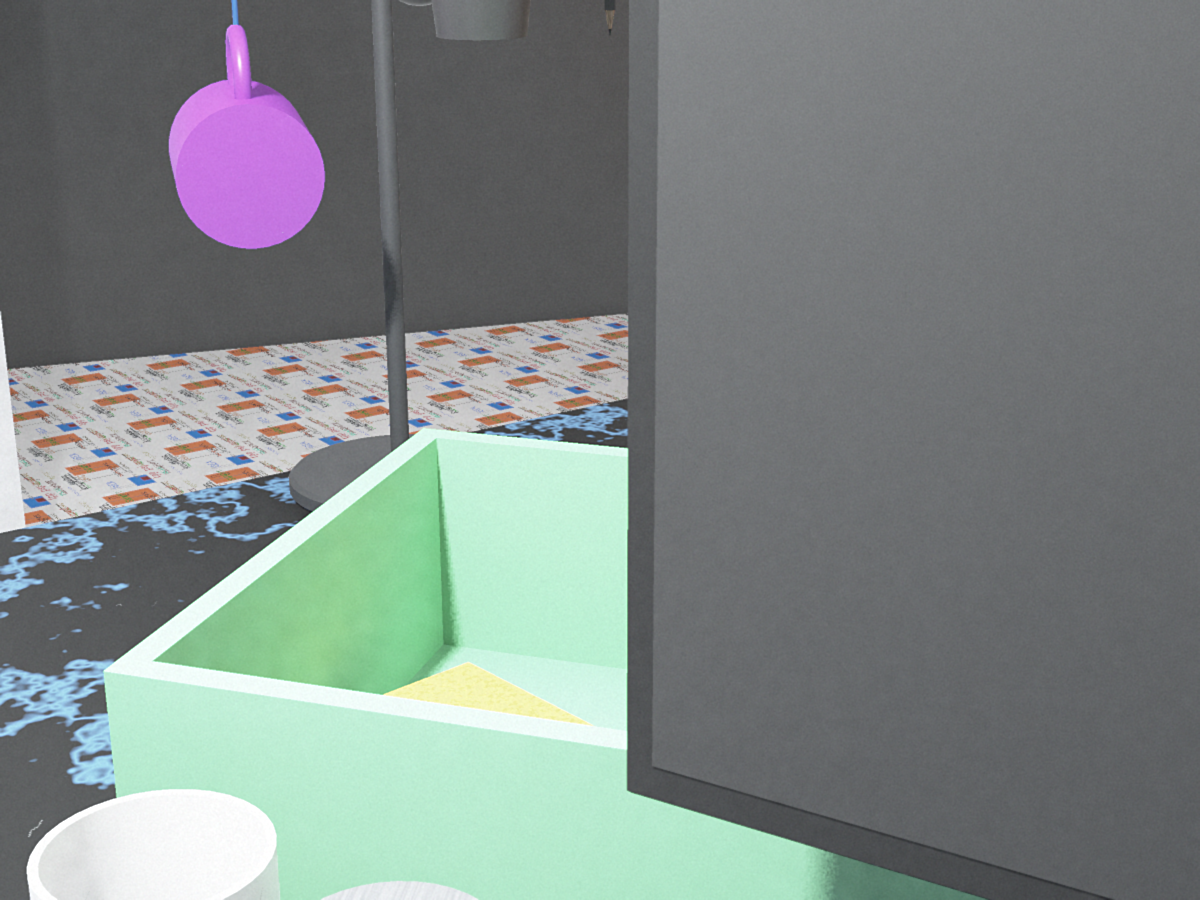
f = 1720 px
- What's the distance between the mug at (244, 158) and pixel (591, 73)?
- 2972 mm.
- If you stretched a string from pixel (544, 674) straight to pixel (226, 130), how long would it be?
- 349 mm.
- Which is closer to the camera if you compare pixel (591, 73) and the mug at (244, 158)?
- The mug at (244, 158).
- Camera distance of pixel (522, 685)?
- 879 mm.
